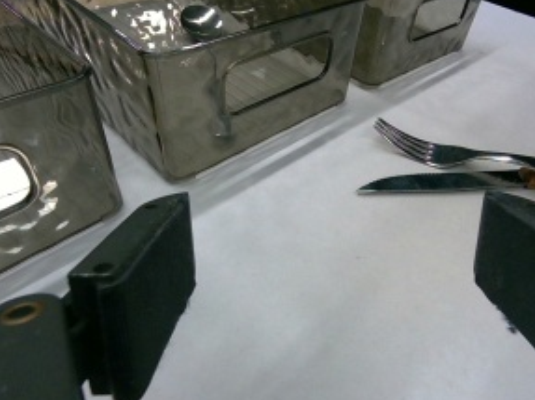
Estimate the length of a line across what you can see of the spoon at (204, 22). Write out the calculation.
True size ≈ 3.3 cm
Edges: (181, 22), (220, 22)
Apparent size = 220 − 181 = 39 px
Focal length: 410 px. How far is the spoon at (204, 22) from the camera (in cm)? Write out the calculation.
Depth = focal length × true size / apparent size = 410 × 3.3 / 39 = 34.7 cm
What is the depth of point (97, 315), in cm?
6.5
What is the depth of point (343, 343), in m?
0.167
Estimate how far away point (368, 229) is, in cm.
21.3
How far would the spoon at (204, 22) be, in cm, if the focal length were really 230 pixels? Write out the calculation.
Depth = focal length × true size / apparent size = 230 × 3.3 / 39 = 19.5 cm
